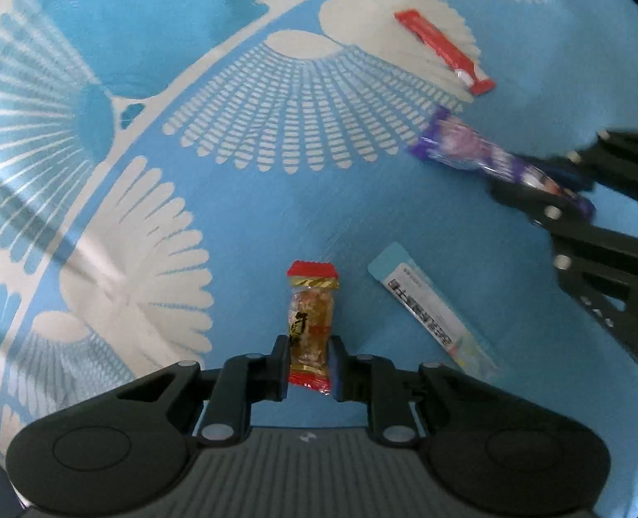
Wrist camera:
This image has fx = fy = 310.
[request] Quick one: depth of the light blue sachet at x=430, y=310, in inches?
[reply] about 6.1 in
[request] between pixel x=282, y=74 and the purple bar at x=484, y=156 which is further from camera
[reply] pixel x=282, y=74
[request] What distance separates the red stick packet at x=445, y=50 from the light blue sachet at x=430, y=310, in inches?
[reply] about 7.3 in
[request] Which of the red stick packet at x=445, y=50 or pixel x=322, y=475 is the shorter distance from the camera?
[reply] pixel x=322, y=475
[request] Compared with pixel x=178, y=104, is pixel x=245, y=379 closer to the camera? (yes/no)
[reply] yes
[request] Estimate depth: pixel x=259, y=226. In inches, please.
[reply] about 7.0 in
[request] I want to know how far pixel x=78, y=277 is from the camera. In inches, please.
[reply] about 6.6 in
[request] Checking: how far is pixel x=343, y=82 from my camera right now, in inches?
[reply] about 7.3 in
